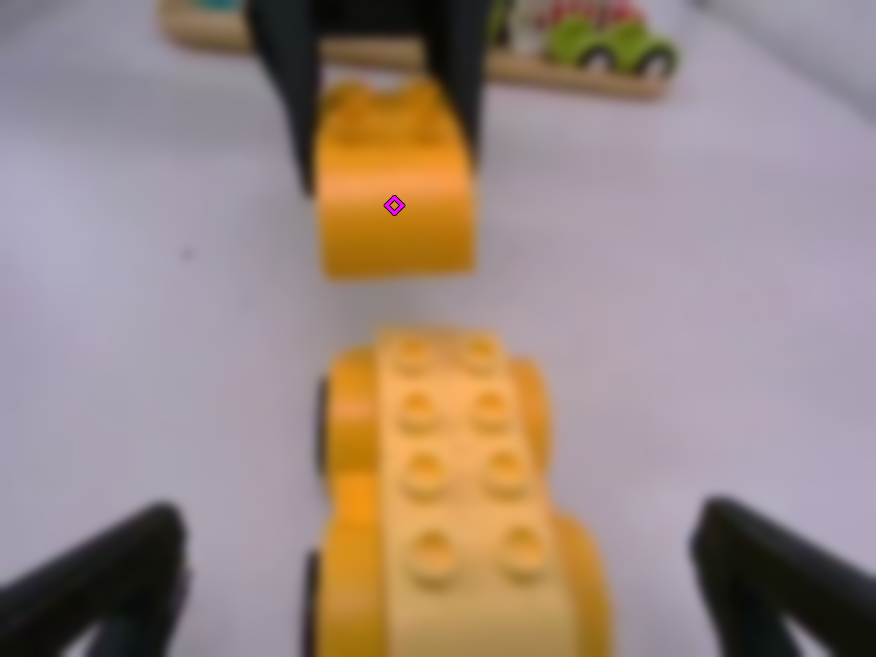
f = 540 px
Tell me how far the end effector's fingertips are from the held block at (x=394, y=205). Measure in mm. 62 mm.
